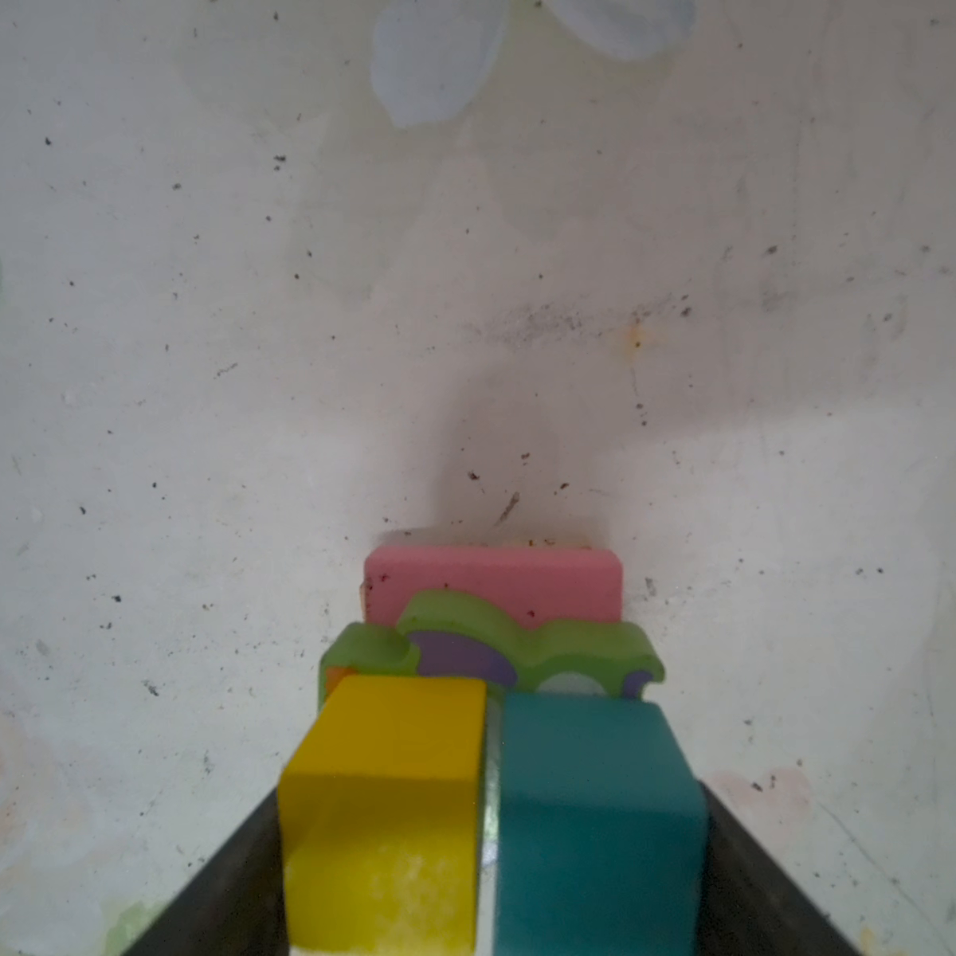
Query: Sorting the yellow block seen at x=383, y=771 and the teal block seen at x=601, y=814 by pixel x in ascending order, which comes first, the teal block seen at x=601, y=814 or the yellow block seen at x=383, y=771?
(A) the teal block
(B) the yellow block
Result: B
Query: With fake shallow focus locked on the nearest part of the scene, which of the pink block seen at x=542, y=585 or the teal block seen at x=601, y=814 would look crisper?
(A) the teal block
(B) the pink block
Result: A
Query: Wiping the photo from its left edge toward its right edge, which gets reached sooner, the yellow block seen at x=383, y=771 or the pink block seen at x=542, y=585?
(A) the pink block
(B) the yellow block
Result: B
